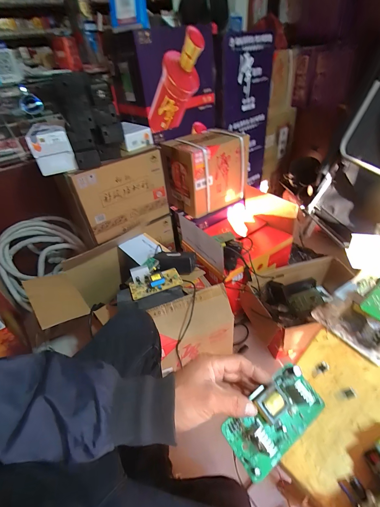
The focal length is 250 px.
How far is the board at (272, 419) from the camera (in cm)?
29.4
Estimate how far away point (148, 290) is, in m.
0.727
